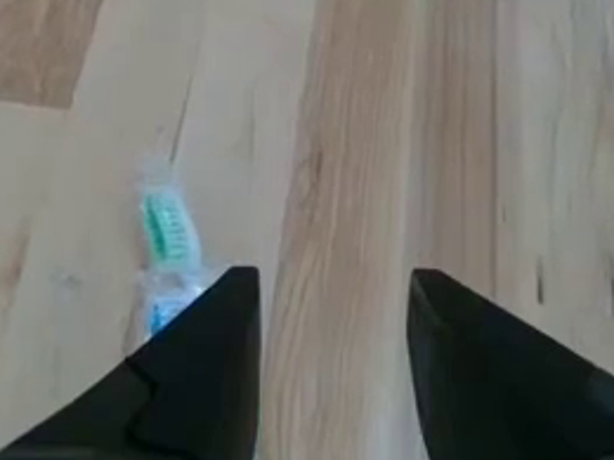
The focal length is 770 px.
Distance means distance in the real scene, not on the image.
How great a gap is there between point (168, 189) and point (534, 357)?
0.21 metres

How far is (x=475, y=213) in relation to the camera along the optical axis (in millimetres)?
288

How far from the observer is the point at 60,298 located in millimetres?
259

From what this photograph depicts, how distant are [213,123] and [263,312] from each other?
76mm

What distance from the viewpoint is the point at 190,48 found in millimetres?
301

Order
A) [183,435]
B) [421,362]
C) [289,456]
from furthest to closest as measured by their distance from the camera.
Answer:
[289,456]
[421,362]
[183,435]

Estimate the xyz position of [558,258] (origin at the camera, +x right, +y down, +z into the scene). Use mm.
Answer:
(91, 10, 285)

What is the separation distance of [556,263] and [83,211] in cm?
17.1

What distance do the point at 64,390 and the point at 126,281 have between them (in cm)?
4.1

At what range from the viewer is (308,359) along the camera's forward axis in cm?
26.1

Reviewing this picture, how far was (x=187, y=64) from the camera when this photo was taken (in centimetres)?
29.9

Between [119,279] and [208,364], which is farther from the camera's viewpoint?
[119,279]

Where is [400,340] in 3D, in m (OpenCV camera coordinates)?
(0.031, 0.037, 0.267)

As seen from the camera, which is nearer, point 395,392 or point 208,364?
point 208,364

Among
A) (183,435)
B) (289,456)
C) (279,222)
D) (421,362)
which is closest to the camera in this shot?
(183,435)

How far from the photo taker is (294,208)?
0.921 feet

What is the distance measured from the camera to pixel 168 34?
30.3cm

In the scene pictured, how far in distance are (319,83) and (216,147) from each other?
0.05 metres

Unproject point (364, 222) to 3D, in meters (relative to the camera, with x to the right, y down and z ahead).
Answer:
(0.021, -0.003, 0.282)

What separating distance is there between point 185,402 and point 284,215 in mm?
212

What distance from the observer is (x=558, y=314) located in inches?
10.90

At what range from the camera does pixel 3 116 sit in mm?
281

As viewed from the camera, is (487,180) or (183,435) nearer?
(183,435)
